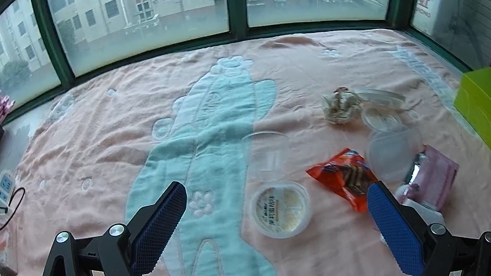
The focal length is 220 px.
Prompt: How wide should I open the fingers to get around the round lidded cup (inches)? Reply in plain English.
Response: Something like 2.5 in.

